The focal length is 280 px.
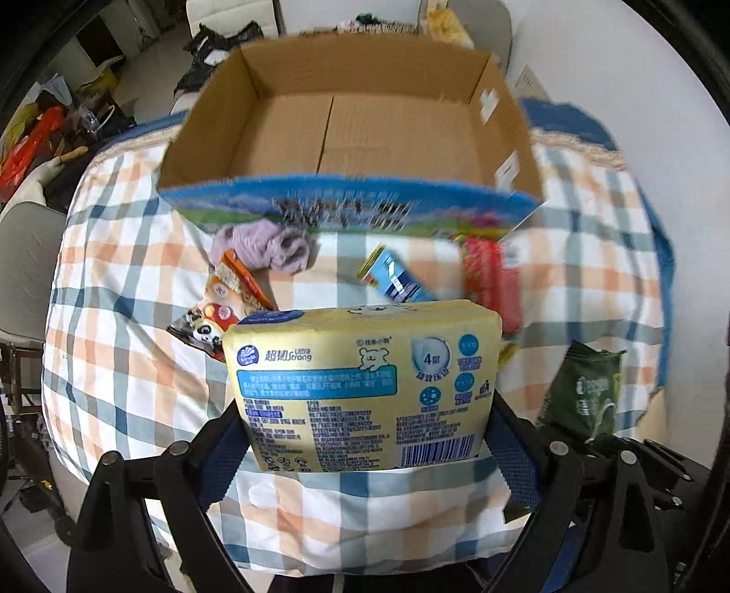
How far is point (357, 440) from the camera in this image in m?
0.092

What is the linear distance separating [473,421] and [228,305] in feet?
0.725

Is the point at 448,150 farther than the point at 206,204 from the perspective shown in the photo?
Yes

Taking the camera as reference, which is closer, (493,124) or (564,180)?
(493,124)

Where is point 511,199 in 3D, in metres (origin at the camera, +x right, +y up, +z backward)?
(0.117, 0.090, -0.194)

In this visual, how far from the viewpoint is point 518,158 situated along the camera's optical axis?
21.6 centimetres

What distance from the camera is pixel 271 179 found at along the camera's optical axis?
0.634 ft

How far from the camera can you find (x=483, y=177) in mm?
296

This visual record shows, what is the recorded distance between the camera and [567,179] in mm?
286

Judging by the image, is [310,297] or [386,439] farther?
[310,297]

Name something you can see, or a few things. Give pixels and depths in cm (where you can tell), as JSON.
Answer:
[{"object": "orange snack packet", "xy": [228, 297], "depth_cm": 23.4}, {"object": "plaid cloth", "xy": [128, 297], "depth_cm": 25.8}, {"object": "blue tube-shaped packet", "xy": [393, 283], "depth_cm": 26.2}, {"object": "open cardboard box", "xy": [356, 210], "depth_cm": 24.0}, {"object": "yellow tissue pack", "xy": [361, 379], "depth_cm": 8.6}, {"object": "grey chair", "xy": [28, 256]}]

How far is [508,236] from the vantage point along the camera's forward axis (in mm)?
282

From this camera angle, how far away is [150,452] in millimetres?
220

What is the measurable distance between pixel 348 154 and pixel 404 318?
0.943ft

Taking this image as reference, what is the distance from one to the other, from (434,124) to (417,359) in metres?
0.360

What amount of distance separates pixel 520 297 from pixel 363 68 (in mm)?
362

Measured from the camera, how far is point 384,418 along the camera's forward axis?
0.294 ft

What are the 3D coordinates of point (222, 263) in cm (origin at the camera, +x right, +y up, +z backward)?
(-13.7, 4.4, -23.8)
